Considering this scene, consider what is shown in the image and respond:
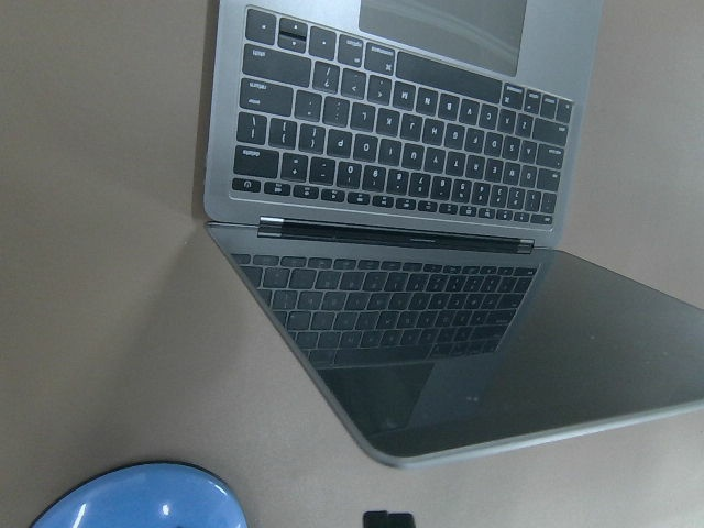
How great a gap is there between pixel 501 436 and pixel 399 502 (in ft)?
1.00

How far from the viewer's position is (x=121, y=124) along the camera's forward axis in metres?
0.27

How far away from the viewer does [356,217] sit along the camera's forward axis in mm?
338

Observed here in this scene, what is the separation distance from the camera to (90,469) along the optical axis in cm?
29.2

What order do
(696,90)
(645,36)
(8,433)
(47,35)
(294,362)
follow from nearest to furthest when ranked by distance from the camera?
(47,35) < (8,433) < (294,362) < (645,36) < (696,90)

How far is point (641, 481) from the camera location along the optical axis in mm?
596

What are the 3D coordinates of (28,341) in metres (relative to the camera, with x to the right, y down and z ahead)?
(-0.169, 0.039, 0.265)

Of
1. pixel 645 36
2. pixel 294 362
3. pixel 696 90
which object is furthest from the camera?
pixel 696 90

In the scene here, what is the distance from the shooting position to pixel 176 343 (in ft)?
0.99

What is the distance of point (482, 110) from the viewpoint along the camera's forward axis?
14.64 inches

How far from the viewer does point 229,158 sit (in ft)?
0.96

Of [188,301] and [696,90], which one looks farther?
[696,90]

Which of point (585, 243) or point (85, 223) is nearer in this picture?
point (85, 223)

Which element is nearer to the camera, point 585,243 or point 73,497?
point 73,497

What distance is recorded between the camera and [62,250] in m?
0.27

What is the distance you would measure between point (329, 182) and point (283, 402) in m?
0.15

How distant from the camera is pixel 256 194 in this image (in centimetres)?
30.4

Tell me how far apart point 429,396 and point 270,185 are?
187 millimetres

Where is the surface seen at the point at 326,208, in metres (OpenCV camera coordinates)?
(-0.017, -0.037, 0.327)

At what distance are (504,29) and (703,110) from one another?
294mm

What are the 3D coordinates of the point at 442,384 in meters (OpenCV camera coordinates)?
(0.029, 0.038, 0.167)

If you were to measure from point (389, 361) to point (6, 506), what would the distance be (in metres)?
0.24

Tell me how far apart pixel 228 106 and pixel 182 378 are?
162 mm
